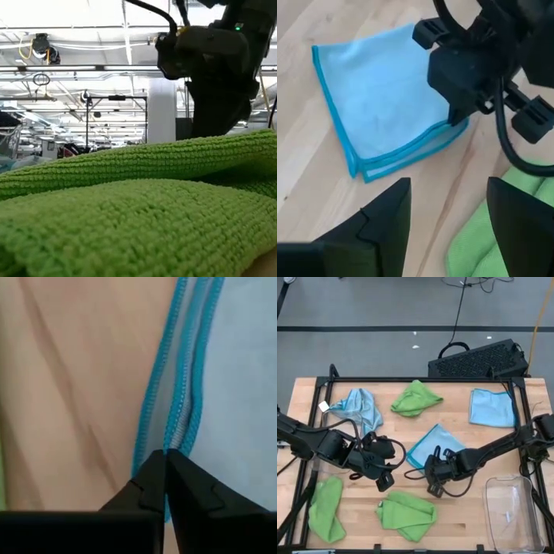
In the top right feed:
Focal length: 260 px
horizontal and vertical fingertip correction for the green towel located at (477, 247) = Right: 5.1 cm, down: 17.0 cm
